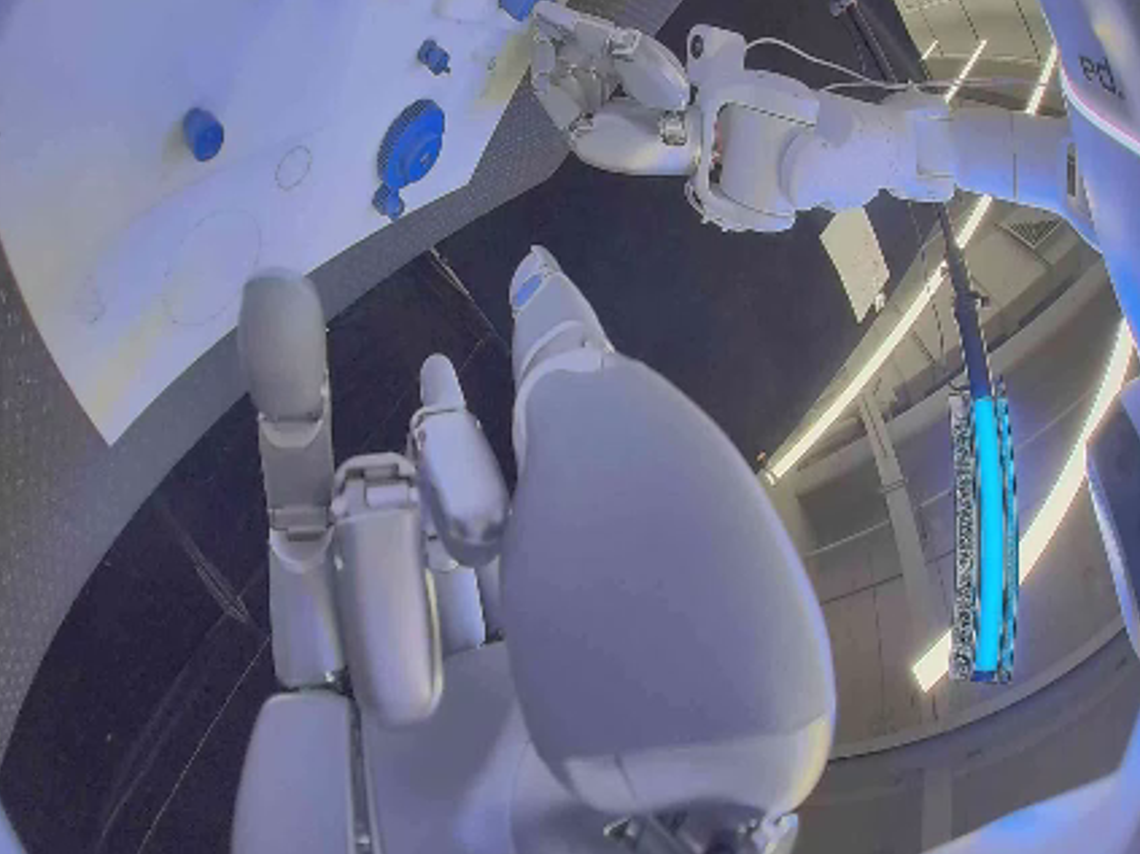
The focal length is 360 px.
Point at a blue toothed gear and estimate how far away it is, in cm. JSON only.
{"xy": [413, 141], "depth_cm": 21.9}
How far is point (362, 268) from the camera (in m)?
0.328
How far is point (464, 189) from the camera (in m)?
0.416
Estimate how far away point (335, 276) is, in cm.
28.8
